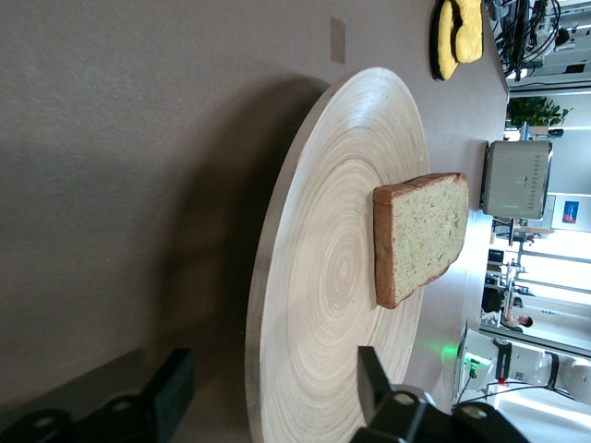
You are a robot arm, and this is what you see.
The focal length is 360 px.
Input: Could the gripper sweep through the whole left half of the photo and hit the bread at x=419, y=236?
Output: no
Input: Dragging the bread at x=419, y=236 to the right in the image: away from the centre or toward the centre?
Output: away from the centre
